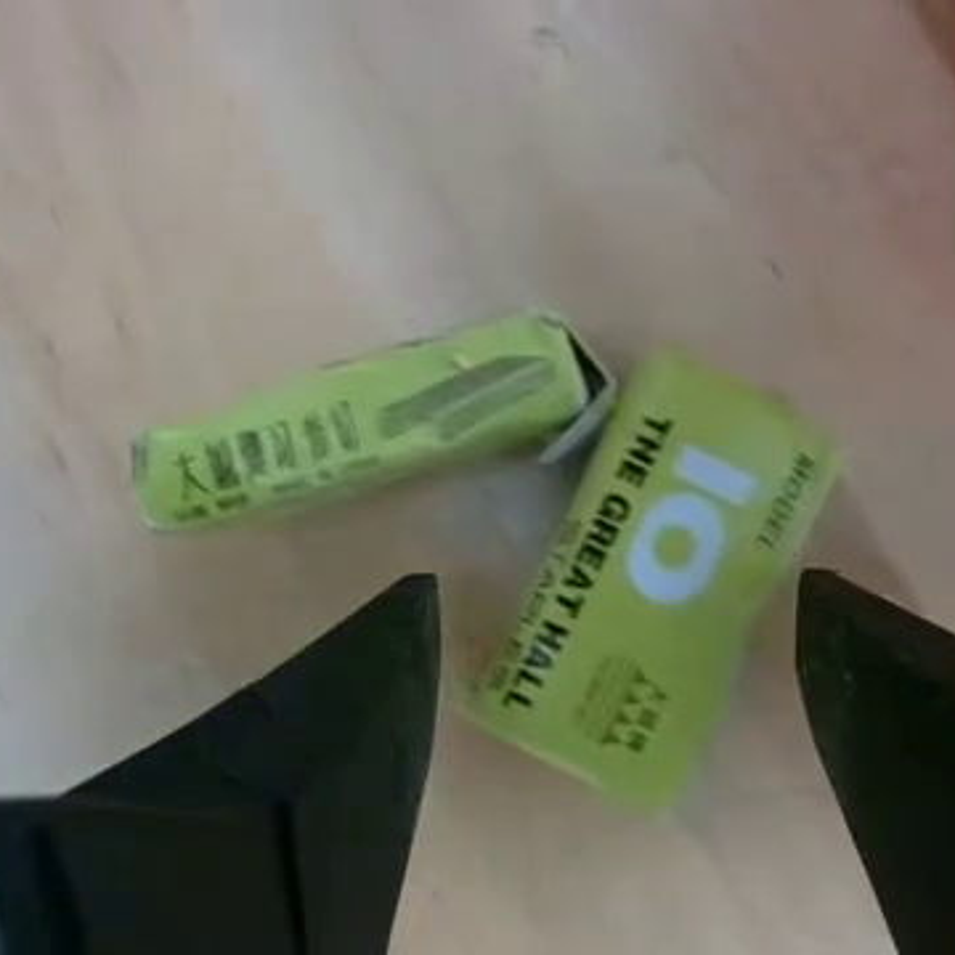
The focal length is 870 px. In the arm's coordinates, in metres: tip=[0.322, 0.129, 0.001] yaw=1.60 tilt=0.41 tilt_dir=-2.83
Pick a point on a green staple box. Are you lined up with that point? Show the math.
Green staple box: pixel (603, 688)
Going straight down, the gripper lands at: (642, 623)
Gap right in the picture ≈ -0.005 m
Gap up in the picture ≈ -0.008 m
Picture right, in the arm's axes = (cos(yaw), sin(yaw)) = (cos(1.60), sin(1.60)) = (-0.029, 1.000)
Picture up, in the arm's axes = (-sin(yaw), cos(yaw)) = (-1.000, -0.029)
Move = gap right × picture right + gap up × picture up = -0.005 × (-0.029, 1.000) + (-0.008) × (-1.000, -0.029) = (0.008, -0.005) m
New position = tip + move = (0.322, 0.129) + (0.008, -0.005) = (0.330, 0.124) m
Length of the move = √(0.008² + (-0.005)²) = 0.009 m
Lined up (within 0.02 m)? 0.009 < 0.02, so yes
